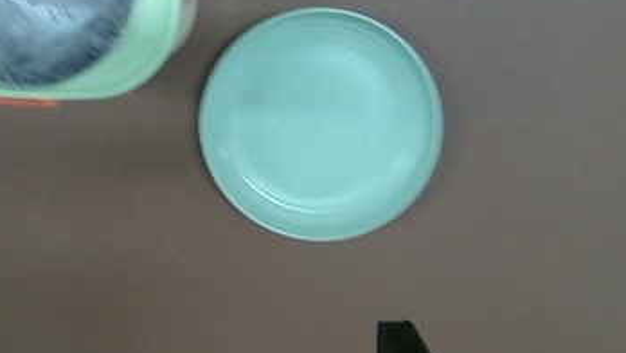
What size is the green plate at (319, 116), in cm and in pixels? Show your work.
True span ≈ 20.1 cm
Opposite edges: (200, 125), (441, 125)
Span in the image = 441 − 200 = 241 px
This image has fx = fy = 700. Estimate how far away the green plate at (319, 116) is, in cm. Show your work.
Depth = focal length × true span / span in the image = 700 × 20.1 / 241 = 58.4 cm
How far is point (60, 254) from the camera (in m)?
0.644
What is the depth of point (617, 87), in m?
0.570
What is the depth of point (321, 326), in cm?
62.7
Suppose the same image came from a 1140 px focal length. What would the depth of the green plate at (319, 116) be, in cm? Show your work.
Depth = focal length × true span / span in the image = 1140 × 20.1 / 241 = 95.1 cm
